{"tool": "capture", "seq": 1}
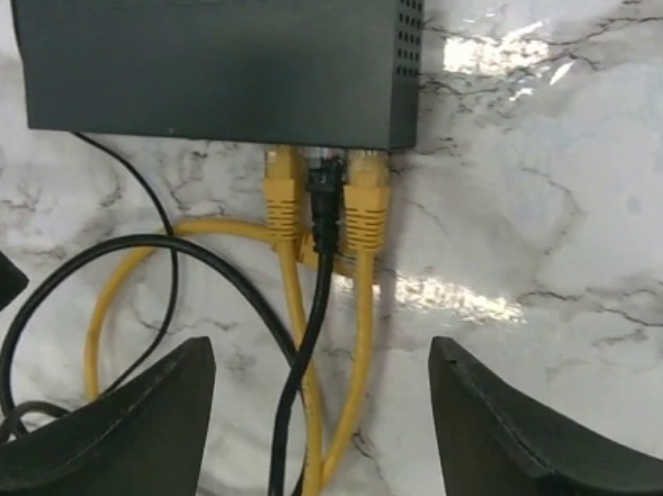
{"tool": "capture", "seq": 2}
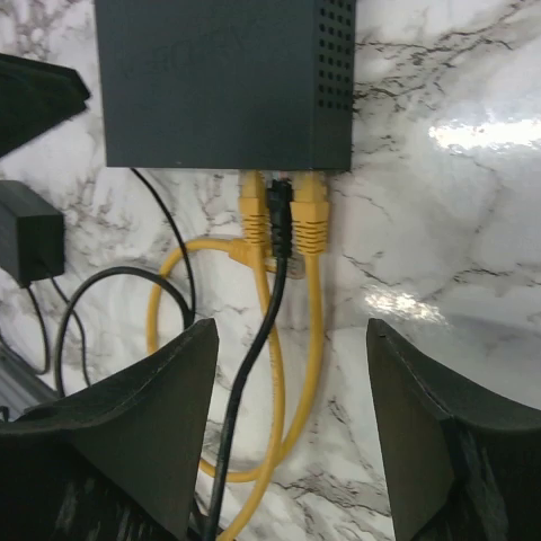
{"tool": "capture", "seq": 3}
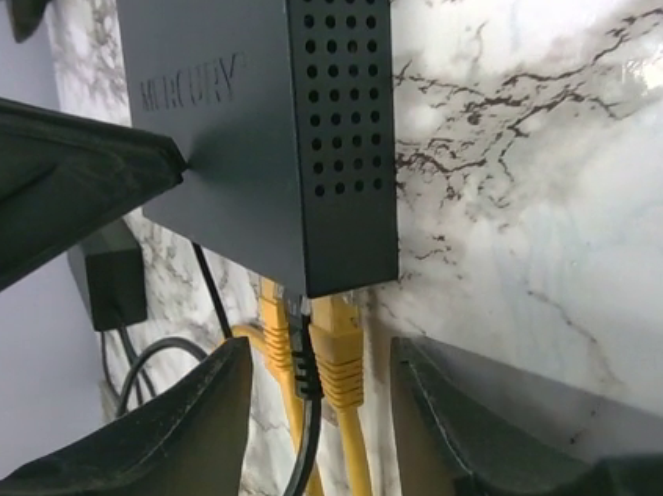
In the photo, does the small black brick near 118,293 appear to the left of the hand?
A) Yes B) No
A)
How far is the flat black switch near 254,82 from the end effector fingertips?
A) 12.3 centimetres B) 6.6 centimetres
B)
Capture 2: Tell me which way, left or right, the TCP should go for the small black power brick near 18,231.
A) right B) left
B)
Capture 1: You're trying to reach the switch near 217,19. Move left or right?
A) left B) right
A)
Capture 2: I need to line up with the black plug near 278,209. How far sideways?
0.6 centimetres to the left
